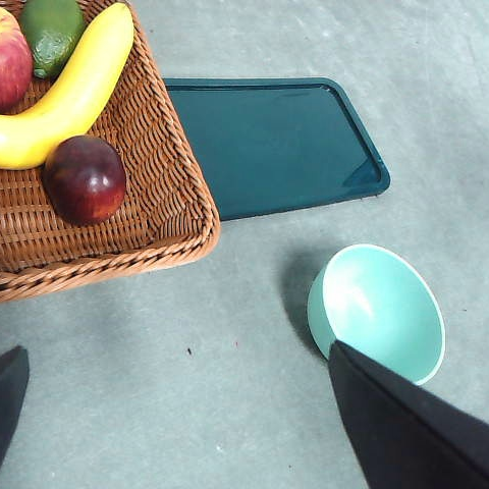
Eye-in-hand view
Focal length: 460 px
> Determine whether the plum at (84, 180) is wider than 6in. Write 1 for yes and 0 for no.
0
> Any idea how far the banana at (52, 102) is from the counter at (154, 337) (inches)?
7.7in
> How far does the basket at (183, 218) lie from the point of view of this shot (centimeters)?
36.3cm
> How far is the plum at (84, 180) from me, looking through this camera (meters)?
0.319m
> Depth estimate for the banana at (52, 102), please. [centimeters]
35.2cm
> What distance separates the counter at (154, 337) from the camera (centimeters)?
35.9cm
